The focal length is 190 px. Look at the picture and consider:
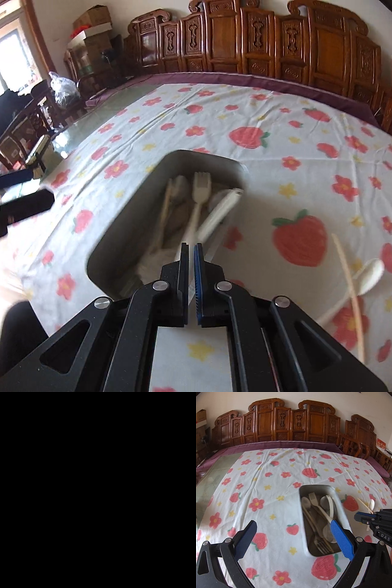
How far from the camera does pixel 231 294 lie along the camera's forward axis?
71 millimetres

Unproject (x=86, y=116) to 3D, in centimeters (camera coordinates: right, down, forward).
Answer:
(-46.6, -34.6, 64.6)

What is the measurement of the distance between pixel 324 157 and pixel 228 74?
979 mm

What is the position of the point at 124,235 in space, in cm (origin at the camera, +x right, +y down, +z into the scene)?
(-9.1, 5.1, 22.2)

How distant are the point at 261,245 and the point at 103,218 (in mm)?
241

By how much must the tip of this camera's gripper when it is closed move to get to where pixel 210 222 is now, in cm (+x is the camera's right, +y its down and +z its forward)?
(2.0, -1.2, 8.4)

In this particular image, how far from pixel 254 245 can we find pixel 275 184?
10.8 centimetres

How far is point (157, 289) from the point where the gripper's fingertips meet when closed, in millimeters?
55

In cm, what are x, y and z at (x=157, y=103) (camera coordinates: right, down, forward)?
(-12.2, -30.2, 54.2)

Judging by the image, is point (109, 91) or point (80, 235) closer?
point (80, 235)

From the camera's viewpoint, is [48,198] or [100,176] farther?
[100,176]

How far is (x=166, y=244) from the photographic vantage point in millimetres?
231

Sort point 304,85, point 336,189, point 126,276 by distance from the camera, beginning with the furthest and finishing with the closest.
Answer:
point 304,85 > point 336,189 > point 126,276

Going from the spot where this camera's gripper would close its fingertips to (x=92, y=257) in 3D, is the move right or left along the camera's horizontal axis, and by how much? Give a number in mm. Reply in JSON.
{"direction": "left", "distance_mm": 113}

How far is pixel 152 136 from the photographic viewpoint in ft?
1.336

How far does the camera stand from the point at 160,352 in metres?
0.146

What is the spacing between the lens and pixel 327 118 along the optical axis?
37.4 centimetres

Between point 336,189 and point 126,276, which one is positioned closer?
point 126,276

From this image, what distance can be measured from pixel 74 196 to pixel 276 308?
0.389 metres

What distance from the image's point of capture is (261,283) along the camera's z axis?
0.598ft

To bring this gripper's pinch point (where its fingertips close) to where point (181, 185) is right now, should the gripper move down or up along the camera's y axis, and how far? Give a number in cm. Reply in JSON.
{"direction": "up", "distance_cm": 5.7}

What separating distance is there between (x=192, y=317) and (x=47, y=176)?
52.6 centimetres

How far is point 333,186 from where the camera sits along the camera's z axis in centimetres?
24.5

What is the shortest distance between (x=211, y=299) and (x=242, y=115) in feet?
1.397

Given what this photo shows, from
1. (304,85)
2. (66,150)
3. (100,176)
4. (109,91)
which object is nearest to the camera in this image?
(100,176)

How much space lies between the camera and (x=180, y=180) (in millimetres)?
274

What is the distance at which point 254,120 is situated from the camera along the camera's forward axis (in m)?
0.389
